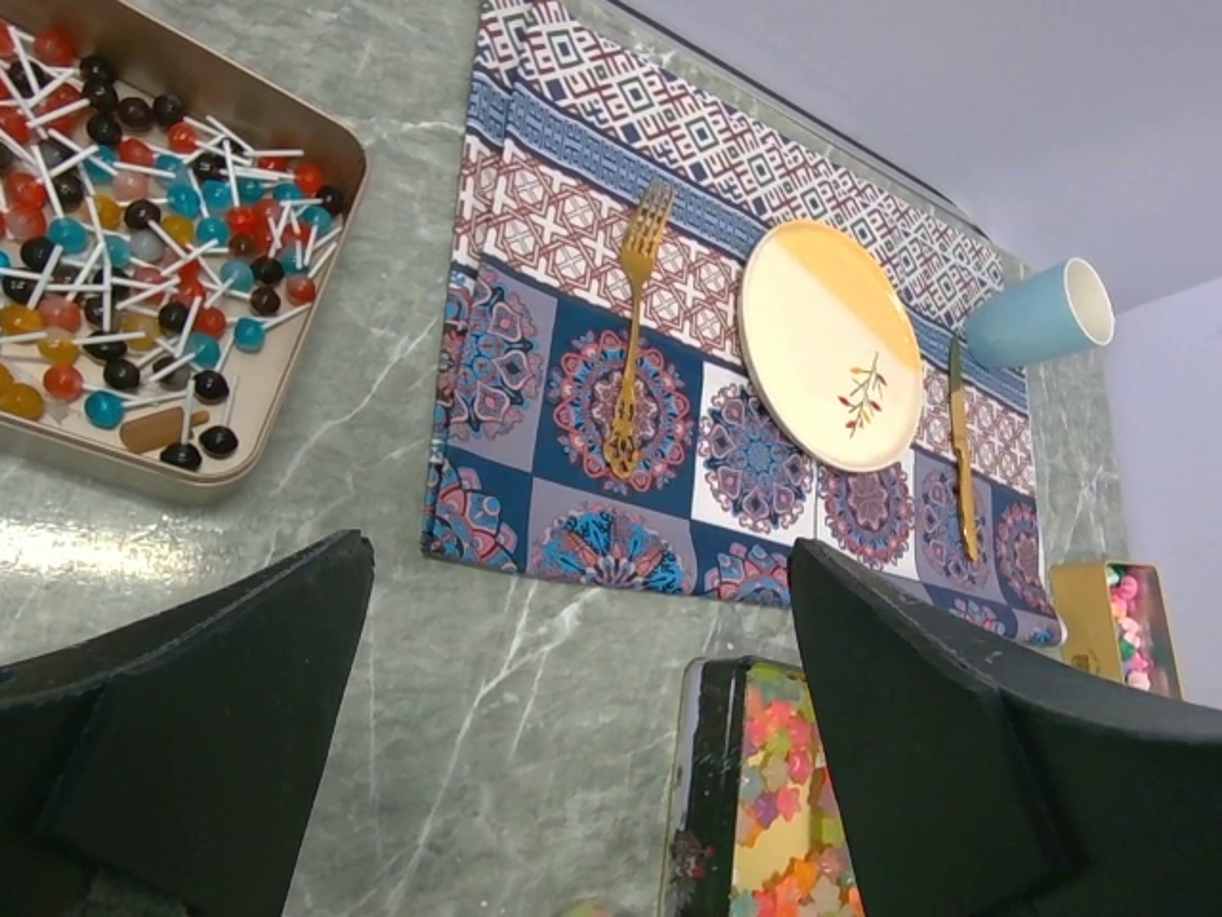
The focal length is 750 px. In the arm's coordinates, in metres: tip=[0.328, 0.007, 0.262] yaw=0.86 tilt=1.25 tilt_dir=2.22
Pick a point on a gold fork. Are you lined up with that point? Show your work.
Gold fork: at (642, 239)
Spot straight below the gripper: (312, 633)
Error right in the picture ≈ 0.179 m
Error up in the picture ≈ 0.275 m
Picture right, in the arm's axes = (cos(yaw), sin(yaw)) = (cos(0.86), sin(0.86)) = (0.652, 0.758)
Picture up, in the arm's axes = (-sin(yaw), cos(yaw)) = (-0.758, 0.652)
Move = error right × picture right + error up × picture up = 0.179 × (0.652, 0.758) + 0.275 × (-0.758, 0.652) = (-0.092, 0.315) m
New position = tip + move = (0.328, 0.007) + (-0.092, 0.315) = (0.236, 0.322) m
Length of the move = √((-0.092)² + 0.315²) = 0.328 m
Lined up (within 0.02 m)? 0.328 ≥ 0.02, so no
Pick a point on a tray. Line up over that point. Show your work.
Tray: at (155, 58)
Spot straight below the gripper: (312, 633)
Error right in the picture ≈ -0.111 m
Error up in the picture ≈ 0.247 m
Picture right, in the arm's axes = (cos(yaw), sin(yaw)) = (cos(0.86), sin(0.86)) = (0.652, 0.758)
Picture up, in the arm's axes = (-sin(yaw), cos(yaw)) = (-0.758, 0.652)
Move = error right × picture right + error up × picture up = -0.111 × (0.652, 0.758) + 0.247 × (-0.758, 0.652) = (-0.260, 0.077) m
New position = tip + move = (0.328, 0.007) + (-0.260, 0.077) = (0.068, 0.084) m
Length of the move = √((-0.260)² + 0.077²) = 0.271 m
Lined up to begin with (within 0.02 m)? 0.271 ≥ 0.02, so no
